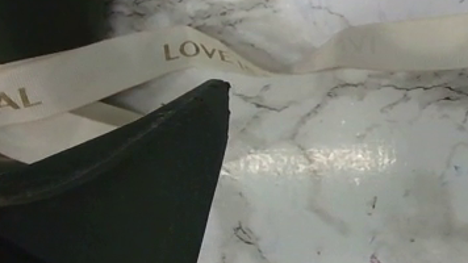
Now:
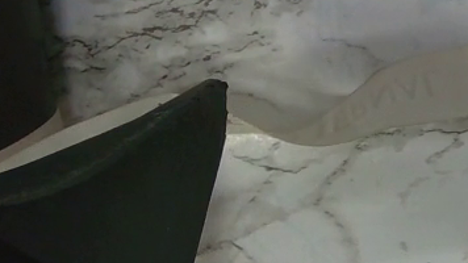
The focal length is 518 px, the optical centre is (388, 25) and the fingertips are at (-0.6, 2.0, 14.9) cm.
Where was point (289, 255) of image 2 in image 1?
[265, 180]
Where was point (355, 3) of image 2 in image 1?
out of view
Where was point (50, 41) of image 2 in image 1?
out of view
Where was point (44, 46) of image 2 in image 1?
out of view
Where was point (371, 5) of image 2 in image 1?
out of view
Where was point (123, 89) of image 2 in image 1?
[156, 30]
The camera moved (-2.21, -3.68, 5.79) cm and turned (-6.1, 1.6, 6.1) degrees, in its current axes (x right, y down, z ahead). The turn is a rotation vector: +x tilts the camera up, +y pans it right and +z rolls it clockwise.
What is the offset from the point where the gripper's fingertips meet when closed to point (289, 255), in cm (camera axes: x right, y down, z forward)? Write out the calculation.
Match in image 1: (265, 180)
Lens distortion: small
Without the rotation = (265, 180) rotated by (6.1, -1.6, -6.1) degrees = (267, 135)
Disparity in y = 135 − 255 = -120 px
Pixels from centre = 135 − 25 = 110 px
Depth = (focal length × move down − pixels from centre × move ahead) / disparity = (518 × (-3.68) − 110 × 5.79) / (-120) = (-1906.24 − 636.9) / (-120) = -2543.14 / (-120) = 21.2 cm
Right of the camera = (x − centre x) × depth / focal length = (289 − 388) × 21.2 / 518 = -4.1 cm
Down from the camera = (y − centre y) × depth / focal length = (255 − 25) × 21.2 / 518 = 9.4 cm
From the fingertips = (right, down, depth) − fingertips = (-4.1, 9.4, 21.2) − (-0.6, 2.0, 14.9) = (-3.5, 7.4, 6.3) cm
Between the fingers? no
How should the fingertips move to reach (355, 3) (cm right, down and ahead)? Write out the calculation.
Match in image 1: out of view, so can't triangulate
Estimated depth ≈ 18.8 cm
Right of the camera = (x − centre x) × depth / focal length = (355 − 388) × 18.8 / 518 = -1.2 cm
Down from the camera = (y − centre y) × depth / focal length = (3 − 25) × 18.8 / 518 = -0.8 cm
From the fingertips = (right, down, depth) − fingertips = (-1.2, -0.8, 18.8) − (-0.6, 2.0, 14.9) = (-0.6, -2.8, 3.9) cm
Between the fingers? no
